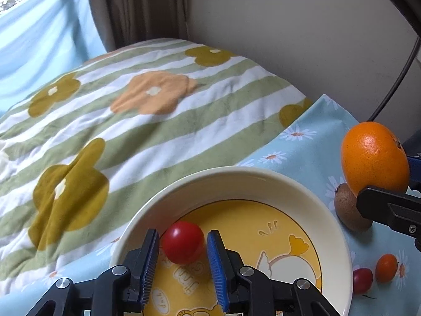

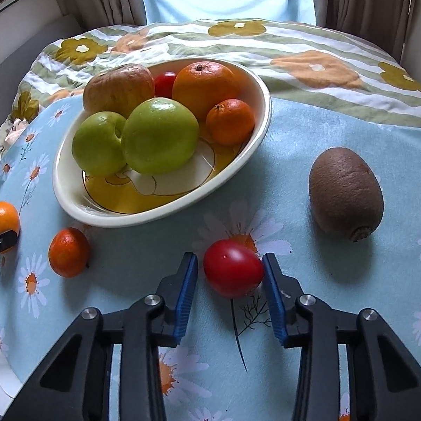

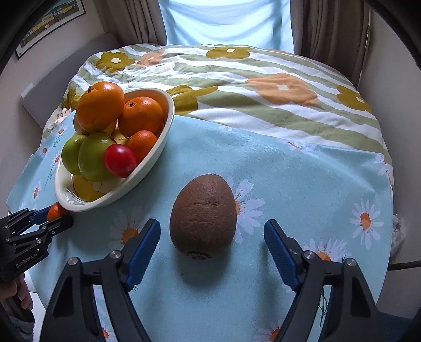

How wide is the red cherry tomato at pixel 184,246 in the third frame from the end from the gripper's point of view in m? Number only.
0.033
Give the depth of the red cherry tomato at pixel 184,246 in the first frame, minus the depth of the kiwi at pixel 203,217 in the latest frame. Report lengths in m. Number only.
0.030
